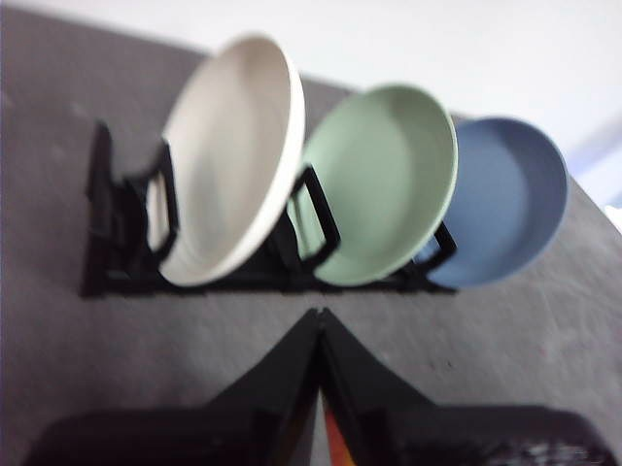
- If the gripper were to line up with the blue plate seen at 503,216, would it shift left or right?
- Should be right.
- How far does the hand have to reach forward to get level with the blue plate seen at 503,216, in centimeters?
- About 36.1 cm.
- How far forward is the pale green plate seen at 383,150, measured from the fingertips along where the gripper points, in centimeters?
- Approximately 32.4 cm.
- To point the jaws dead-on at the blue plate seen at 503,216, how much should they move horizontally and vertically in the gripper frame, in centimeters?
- Move 20.4 cm to the right and 8.2 cm down.
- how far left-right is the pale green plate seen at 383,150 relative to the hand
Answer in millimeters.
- About 62 mm to the right.
